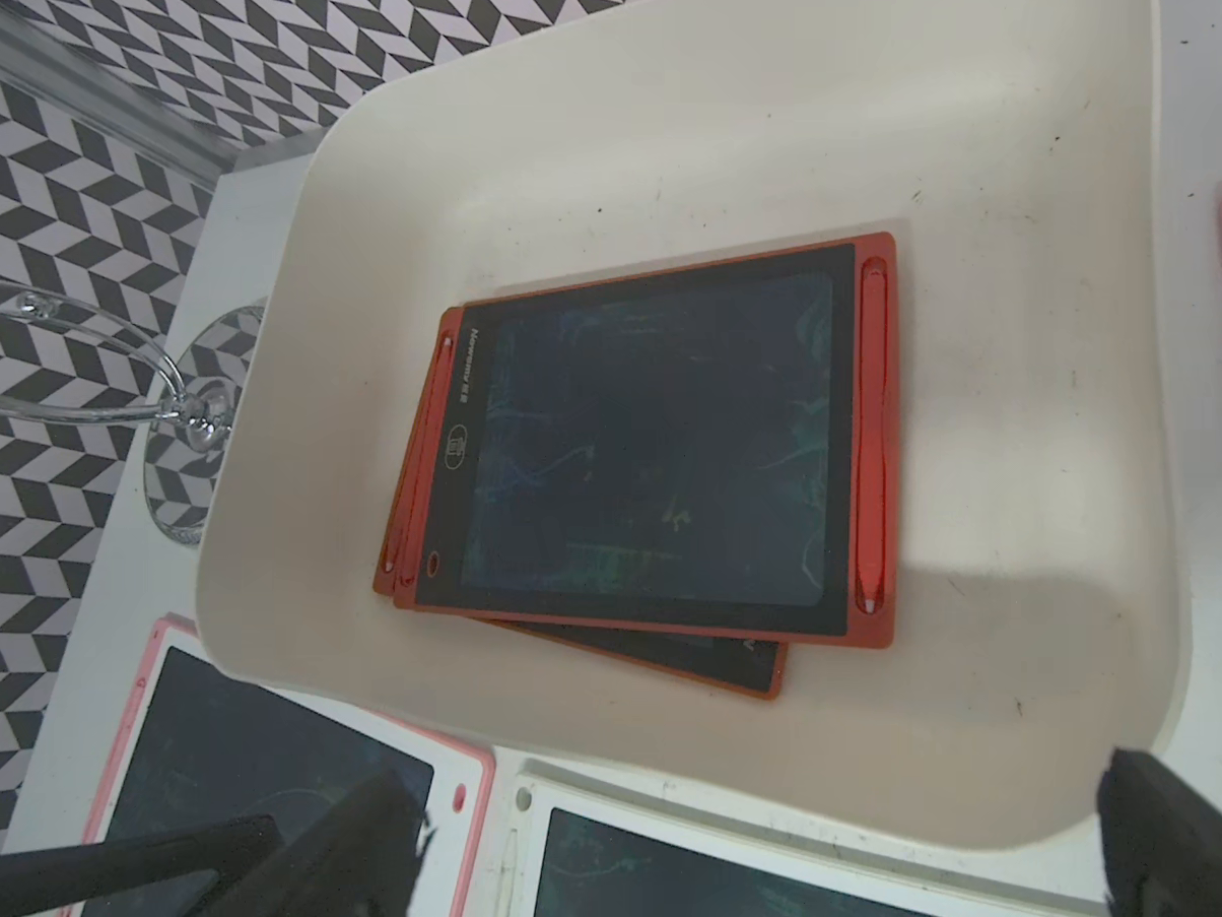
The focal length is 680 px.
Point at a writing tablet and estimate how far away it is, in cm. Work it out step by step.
Pixel: (650, 456)
Edge pixels: (634, 630), (643, 274)
Apparent size = √((643 - 634)² + (630 - 274)²) = 356 px
Real size ≈ 14.7 cm
Distance = focal length × real size / apparent size = 680 × 14.7 / 356 = 28.1 cm
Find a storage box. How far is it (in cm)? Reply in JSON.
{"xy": [743, 44], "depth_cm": 28.1}
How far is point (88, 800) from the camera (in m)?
0.455
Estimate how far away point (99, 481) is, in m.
0.561
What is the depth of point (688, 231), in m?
0.327
